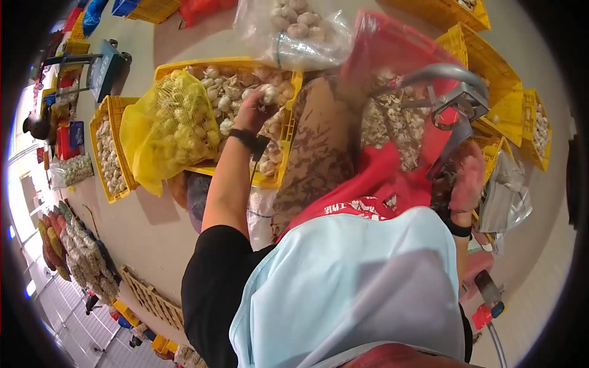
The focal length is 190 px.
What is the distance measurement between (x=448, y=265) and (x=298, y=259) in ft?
0.629

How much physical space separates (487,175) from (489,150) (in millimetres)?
120

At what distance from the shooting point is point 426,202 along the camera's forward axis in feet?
1.419

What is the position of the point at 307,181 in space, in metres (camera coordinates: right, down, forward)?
(0.024, -0.002, 0.374)

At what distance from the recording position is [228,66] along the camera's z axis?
47.4cm

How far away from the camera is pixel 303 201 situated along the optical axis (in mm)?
387

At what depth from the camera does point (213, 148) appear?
1.815ft

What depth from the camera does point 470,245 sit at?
1.490 ft

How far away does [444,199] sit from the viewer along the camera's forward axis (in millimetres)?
415

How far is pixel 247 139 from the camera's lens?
41.2 cm

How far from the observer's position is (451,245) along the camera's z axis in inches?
6.93

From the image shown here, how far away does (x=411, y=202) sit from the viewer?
450mm

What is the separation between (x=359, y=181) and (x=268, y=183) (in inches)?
11.32

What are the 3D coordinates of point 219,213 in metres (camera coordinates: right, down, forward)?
(-0.128, 0.051, 0.295)

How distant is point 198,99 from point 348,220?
49.2 centimetres

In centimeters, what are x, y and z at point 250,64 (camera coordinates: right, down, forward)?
(-13.8, -35.5, 47.8)

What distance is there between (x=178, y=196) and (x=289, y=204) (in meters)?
0.556
